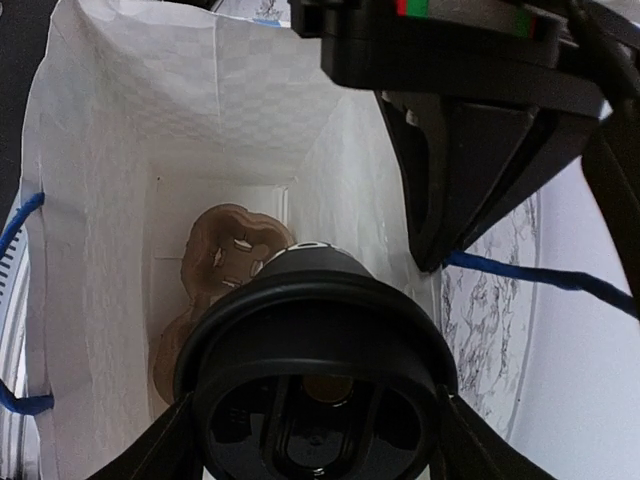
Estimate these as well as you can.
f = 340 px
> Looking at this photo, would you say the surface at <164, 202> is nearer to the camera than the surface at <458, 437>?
no
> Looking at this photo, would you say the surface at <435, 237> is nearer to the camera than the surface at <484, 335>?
yes
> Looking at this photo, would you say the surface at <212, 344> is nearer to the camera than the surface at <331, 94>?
yes
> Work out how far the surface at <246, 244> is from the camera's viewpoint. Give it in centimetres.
36.0 cm
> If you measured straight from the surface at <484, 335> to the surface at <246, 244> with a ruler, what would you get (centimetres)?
41.4 cm
